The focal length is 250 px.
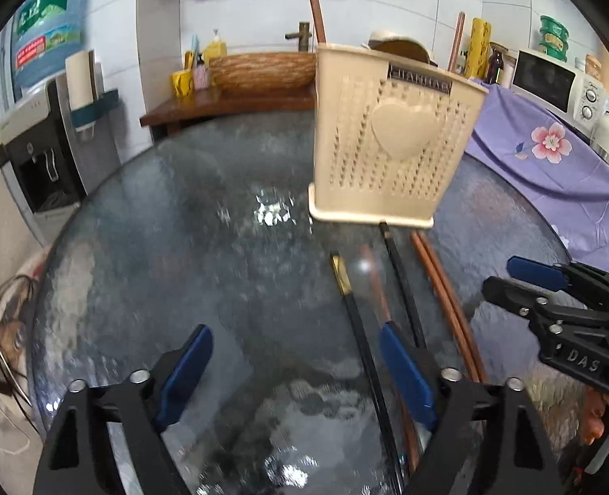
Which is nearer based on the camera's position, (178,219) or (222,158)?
(178,219)

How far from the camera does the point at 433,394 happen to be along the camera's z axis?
6.0 centimetres

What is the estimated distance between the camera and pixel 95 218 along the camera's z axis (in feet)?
0.742

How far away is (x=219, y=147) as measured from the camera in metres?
0.358

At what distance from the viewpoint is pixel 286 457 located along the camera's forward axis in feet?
0.322

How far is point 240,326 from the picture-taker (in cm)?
15.5

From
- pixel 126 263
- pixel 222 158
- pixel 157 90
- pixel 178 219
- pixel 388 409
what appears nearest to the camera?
pixel 388 409

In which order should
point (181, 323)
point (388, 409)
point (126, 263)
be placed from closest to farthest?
point (388, 409) < point (181, 323) < point (126, 263)

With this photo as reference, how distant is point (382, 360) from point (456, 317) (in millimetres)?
74

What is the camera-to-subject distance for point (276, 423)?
4.41 inches

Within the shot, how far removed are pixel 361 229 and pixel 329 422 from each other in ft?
0.551

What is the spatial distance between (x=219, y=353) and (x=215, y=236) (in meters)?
0.109

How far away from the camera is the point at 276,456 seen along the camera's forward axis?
0.321 ft

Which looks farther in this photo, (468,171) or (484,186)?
(468,171)

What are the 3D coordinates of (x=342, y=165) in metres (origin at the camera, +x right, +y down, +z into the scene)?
(0.031, -0.067, 0.194)

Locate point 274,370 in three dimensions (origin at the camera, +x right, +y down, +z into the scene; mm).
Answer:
(-18, 73, 135)

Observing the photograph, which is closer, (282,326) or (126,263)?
(282,326)

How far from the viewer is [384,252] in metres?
0.210

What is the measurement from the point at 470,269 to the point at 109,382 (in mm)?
315

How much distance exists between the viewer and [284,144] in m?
0.365

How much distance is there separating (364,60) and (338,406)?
21.7cm

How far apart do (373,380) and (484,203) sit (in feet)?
1.049

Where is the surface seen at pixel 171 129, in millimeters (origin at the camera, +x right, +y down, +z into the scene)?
(-420, -381, 648)
